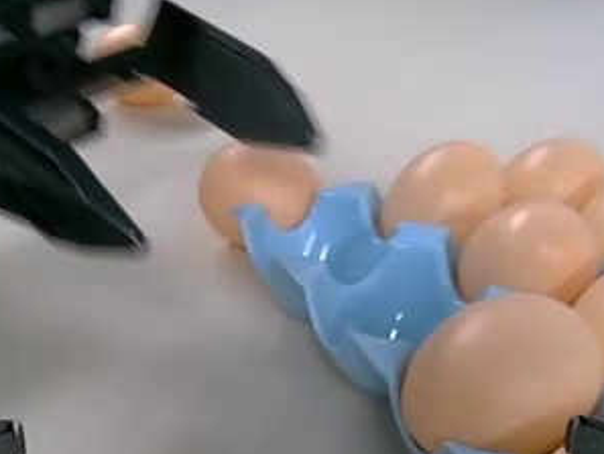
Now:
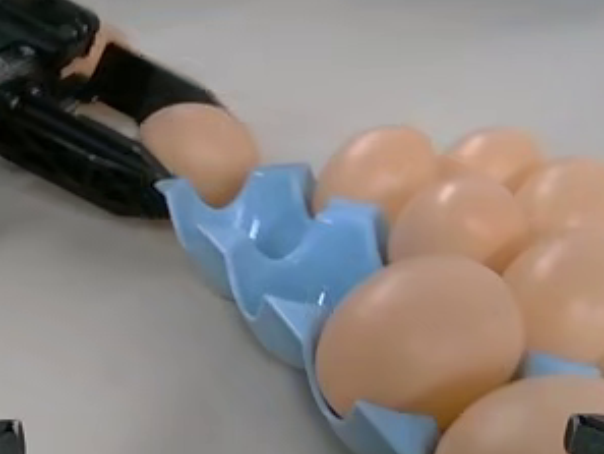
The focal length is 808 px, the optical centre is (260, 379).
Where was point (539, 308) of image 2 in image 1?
out of view
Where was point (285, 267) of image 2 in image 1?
[360, 293]
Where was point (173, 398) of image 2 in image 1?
[260, 427]
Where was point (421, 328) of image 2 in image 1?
[506, 370]
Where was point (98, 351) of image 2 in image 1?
[185, 381]
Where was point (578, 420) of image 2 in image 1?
on the gripper
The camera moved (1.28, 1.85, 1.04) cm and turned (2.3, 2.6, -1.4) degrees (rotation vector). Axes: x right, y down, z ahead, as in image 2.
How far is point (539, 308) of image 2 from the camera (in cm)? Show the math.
Same point in image 1: out of view, so can't triangulate
Estimated depth ≈ 20.5 cm
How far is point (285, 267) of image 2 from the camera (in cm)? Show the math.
Same point in image 1: (360, 293)
Lens distortion: small
Corrected for the turn = (360, 293) rotated by (-2.3, -2.6, 1.4) degrees = (324, 328)
Disparity in y = 328 − 267 = 61 px
Pixels from centre = 328 − 379 = -51 px
Depth = (focal length × move down − pixels from centre × move ahead) / disparity = (808 × 1.85 − (-51) × 1.04) / 61 = (1494.8 − (-53.04)) / 61 = 1547.84 / 61 = 25.4 cm
